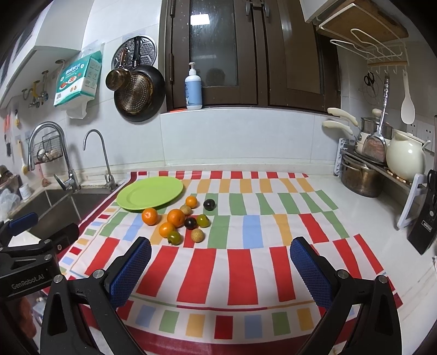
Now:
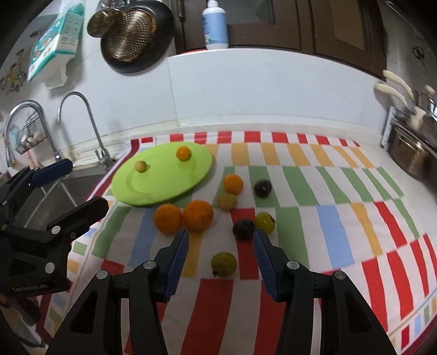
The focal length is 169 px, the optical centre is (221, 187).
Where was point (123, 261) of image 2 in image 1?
[120, 237]
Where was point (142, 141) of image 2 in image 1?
[139, 173]
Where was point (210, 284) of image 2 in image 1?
[165, 248]
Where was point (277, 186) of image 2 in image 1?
[220, 204]
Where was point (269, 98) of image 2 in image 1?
[229, 146]
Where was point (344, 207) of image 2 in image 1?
[267, 216]
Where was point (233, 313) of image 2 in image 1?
[174, 262]
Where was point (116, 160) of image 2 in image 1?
[118, 185]
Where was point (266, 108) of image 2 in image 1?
[227, 153]
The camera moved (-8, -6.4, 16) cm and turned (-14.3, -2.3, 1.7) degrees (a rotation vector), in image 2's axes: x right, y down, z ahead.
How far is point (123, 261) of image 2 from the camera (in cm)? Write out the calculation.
In image 1: (120, 237)
Lens distortion: too large to triangulate
Depth by eye: about 18.5 cm
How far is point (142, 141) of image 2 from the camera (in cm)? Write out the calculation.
In image 1: (139, 173)
Lens distortion: too large to triangulate
Depth by eye: about 45.1 cm
